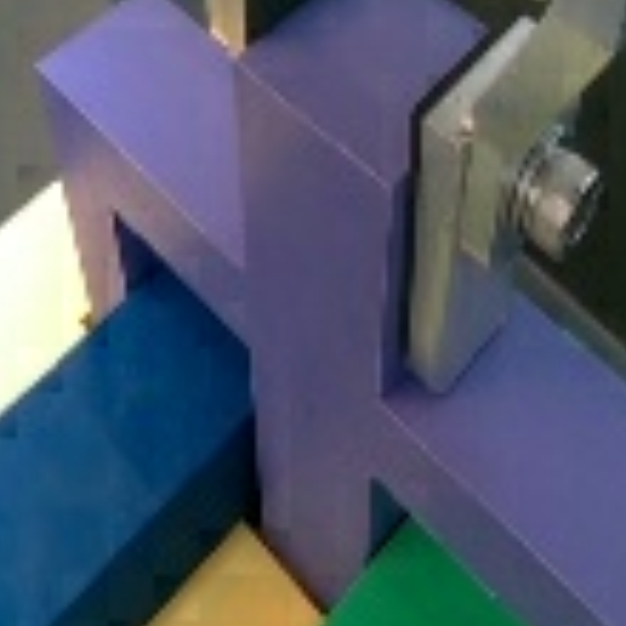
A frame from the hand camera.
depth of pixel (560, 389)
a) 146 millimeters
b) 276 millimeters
a)
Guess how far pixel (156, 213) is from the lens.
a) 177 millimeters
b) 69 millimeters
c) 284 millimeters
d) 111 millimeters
a)
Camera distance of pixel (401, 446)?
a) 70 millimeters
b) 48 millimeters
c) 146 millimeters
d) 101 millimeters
c)
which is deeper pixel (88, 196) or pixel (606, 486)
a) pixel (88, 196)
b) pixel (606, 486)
a)
